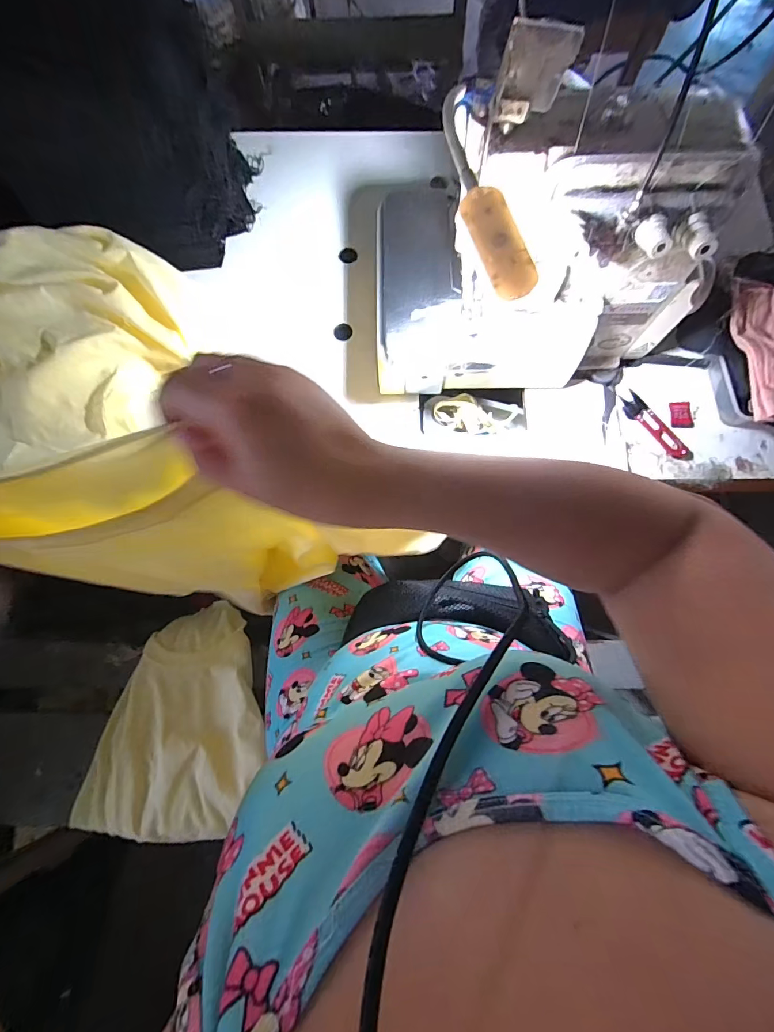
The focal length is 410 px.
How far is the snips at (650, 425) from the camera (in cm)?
48.4
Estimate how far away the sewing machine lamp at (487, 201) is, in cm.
28.4
